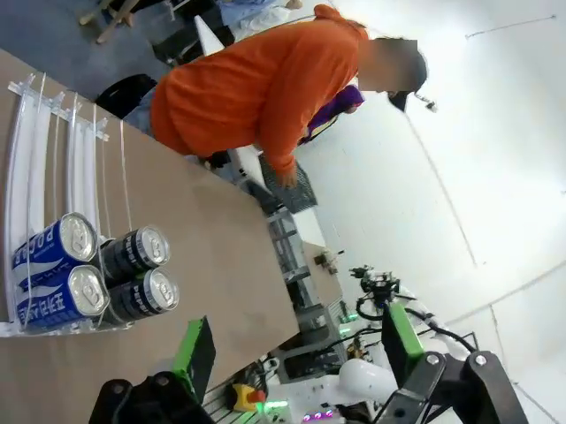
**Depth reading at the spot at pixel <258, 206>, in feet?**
4.5

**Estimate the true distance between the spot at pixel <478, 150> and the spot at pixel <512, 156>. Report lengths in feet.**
1.7

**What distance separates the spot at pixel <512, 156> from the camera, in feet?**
11.8

